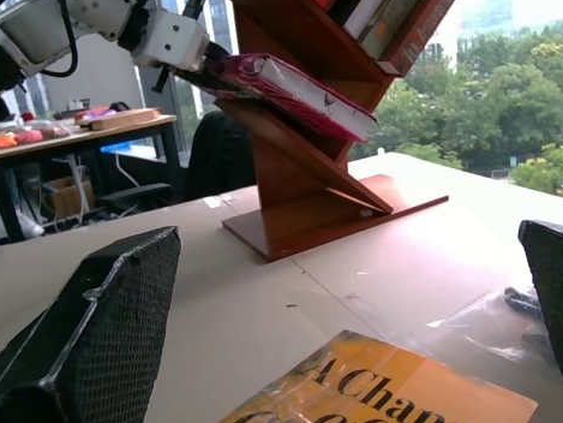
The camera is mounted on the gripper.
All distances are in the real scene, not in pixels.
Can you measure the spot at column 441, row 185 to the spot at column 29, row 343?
620 millimetres
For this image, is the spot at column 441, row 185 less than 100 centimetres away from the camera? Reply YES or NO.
YES
